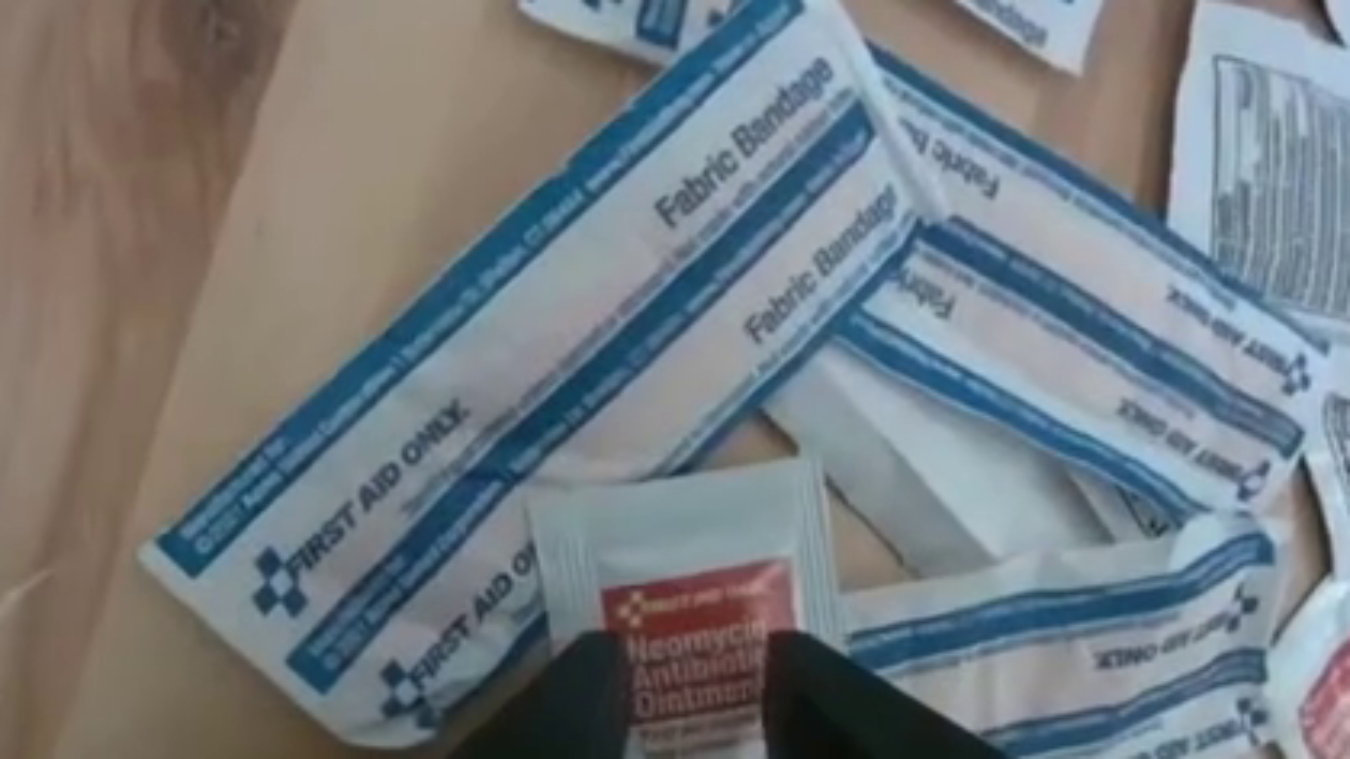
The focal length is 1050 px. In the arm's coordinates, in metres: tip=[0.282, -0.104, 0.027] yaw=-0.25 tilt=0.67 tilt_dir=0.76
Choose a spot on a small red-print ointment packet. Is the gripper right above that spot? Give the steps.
Small red-print ointment packet: pixel (689, 718)
Going straight down, the gripper lands at: (697, 687)
Error right in the image ≈ -0.001 m
Error up in the image ≈ -0.003 m
Image right, in the arm's axes = (cos(yaw), sin(yaw)) = (cos(-0.25), sin(-0.25)) = (0.969, -0.247)
Image up, in the arm's axes = (-sin(yaw), cos(yaw)) = (0.247, 0.969)
Move = error right × image right + error up × image up = -0.001 × (0.969, -0.247) + (-0.003) × (0.247, 0.969) = (-0.002, -0.003) m
New position = tip + move = (0.282, -0.104) + (-0.002, -0.003) = (0.280, -0.107) m
Distance to move = √((-0.002)² + (-0.003)²) = 0.004 m
Lined up (within 0.02 m)? 0.004 < 0.02, so yes
